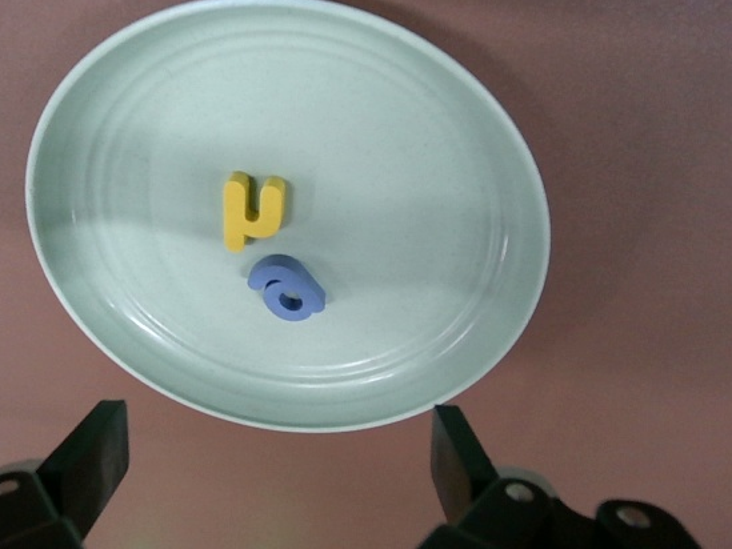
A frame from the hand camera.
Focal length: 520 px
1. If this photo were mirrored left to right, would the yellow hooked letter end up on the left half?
no
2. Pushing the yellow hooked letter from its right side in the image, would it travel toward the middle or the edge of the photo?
the edge
